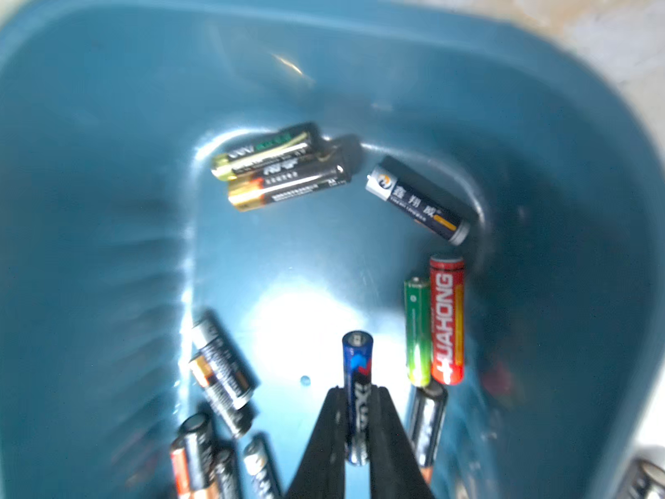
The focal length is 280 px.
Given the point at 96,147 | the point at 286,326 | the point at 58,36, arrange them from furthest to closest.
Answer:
the point at 286,326, the point at 96,147, the point at 58,36

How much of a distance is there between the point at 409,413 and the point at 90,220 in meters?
0.14

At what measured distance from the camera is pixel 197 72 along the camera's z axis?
7.5 centimetres

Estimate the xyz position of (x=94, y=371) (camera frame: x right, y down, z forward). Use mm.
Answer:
(-87, 42, 107)

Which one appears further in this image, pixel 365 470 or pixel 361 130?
pixel 365 470

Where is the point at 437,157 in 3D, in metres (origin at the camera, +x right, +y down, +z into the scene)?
(0.040, -0.033, 0.104)

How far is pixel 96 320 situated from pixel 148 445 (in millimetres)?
70

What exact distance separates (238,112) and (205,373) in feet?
0.36

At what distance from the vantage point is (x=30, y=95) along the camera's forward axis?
0.07 meters

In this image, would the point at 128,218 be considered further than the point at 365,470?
No

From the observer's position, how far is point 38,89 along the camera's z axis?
67 millimetres

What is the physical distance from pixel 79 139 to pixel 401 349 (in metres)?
0.13

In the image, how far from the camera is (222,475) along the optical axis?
14.6cm

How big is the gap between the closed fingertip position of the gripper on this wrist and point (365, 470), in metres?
0.07

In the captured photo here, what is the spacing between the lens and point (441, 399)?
119mm

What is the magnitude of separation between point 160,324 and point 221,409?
0.156ft

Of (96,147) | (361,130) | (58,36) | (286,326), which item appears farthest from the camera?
(286,326)

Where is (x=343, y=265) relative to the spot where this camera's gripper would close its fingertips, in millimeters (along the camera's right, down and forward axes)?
(-4, -43, 27)

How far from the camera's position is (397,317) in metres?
0.12

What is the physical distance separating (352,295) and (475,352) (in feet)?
0.18

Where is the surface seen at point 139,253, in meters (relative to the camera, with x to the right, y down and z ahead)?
(-0.077, 0.001, 0.115)

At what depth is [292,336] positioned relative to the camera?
0.13 m

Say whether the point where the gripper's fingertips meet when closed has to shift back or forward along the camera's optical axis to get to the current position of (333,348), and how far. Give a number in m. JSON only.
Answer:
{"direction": "forward", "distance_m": 0.036}

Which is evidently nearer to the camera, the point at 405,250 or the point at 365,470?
the point at 405,250

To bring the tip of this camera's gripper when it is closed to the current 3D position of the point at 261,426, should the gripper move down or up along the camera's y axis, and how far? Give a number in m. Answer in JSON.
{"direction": "down", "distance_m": 0.035}

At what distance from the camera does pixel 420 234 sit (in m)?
0.11

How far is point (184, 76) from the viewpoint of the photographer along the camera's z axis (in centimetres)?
7.7
